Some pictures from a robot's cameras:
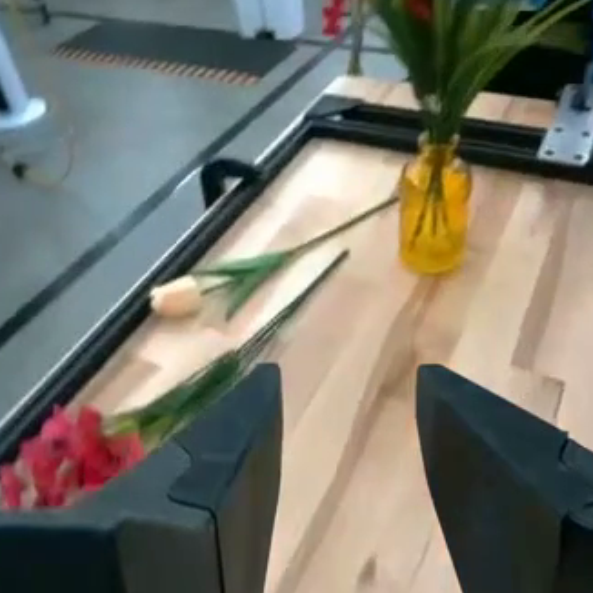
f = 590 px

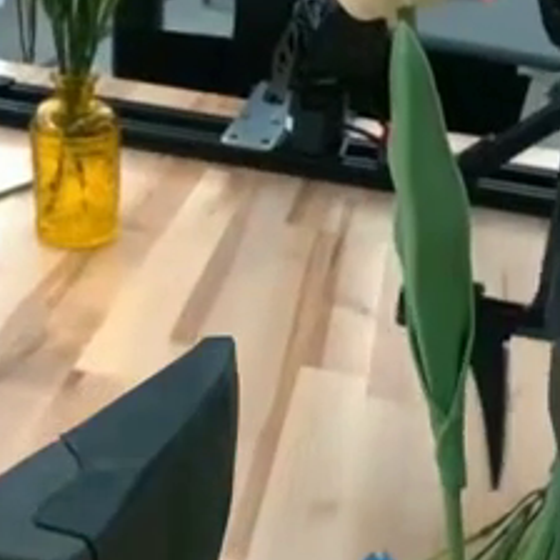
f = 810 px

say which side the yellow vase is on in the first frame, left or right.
right

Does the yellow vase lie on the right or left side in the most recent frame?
left

